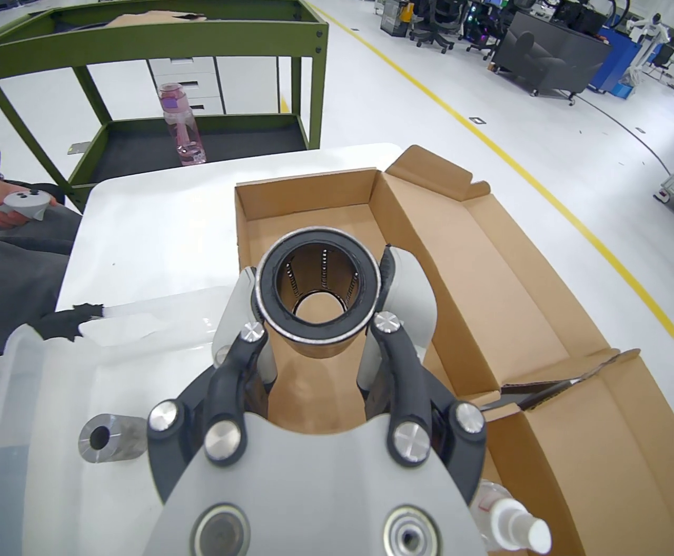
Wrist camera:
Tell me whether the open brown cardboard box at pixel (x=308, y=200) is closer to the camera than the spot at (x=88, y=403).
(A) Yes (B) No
B
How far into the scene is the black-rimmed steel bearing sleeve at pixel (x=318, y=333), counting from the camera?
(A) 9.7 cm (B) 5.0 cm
A
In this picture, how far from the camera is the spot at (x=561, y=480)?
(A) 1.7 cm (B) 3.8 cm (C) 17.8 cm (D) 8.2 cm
C
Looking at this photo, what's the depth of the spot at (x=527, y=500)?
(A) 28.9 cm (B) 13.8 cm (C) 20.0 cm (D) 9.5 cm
C
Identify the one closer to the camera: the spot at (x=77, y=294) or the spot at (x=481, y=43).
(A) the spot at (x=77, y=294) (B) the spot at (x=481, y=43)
A
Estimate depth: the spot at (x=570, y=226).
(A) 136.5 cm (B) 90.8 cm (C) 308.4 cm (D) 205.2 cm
A
